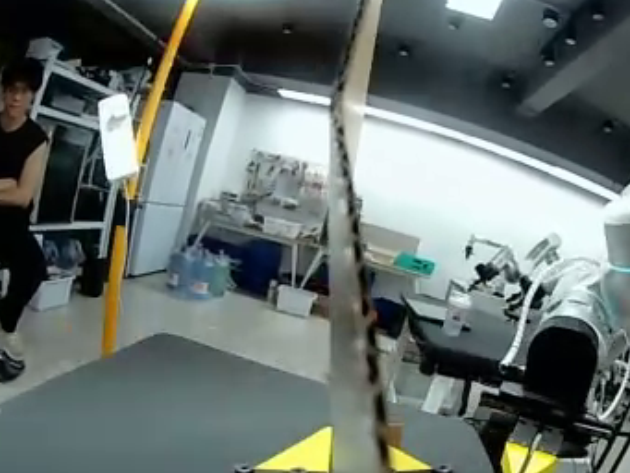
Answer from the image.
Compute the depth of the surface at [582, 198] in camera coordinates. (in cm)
Depth: 455.5 centimeters.
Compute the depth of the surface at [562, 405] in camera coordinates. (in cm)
Approximately 27.4 centimeters.
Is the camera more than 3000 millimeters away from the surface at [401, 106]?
yes
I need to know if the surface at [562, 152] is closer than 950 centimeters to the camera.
yes
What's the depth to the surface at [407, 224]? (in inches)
Maybe 189.8 inches.
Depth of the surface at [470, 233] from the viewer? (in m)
The camera is 4.711 meters from the surface at [470, 233].
